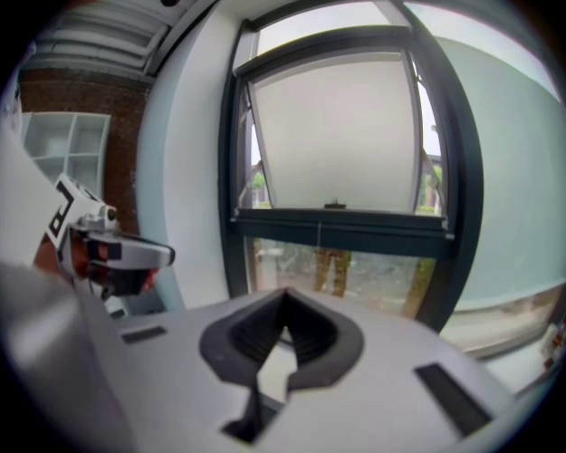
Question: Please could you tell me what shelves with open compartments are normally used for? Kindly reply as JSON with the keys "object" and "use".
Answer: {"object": "shelves", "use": "storing and displaying items"}

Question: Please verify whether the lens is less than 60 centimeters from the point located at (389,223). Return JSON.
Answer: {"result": true}

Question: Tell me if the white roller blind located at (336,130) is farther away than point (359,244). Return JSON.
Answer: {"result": true}

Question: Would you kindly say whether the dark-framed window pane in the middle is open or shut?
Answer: Tilted open.

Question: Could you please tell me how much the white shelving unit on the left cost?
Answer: I can't tell from the photo.

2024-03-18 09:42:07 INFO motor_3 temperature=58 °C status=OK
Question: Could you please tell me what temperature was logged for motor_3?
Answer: 58 °C

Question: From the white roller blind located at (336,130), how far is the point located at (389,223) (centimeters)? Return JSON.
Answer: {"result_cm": 48.4}

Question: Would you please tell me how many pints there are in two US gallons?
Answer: There are 16 US pints in two US gallons.

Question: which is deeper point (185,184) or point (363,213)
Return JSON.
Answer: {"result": "point (185,184)"}

